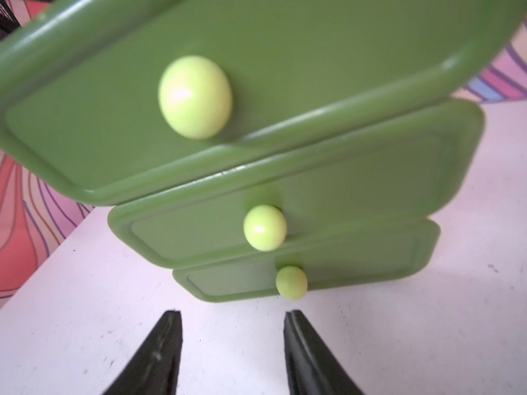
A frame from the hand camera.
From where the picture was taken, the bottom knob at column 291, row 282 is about 16cm away.
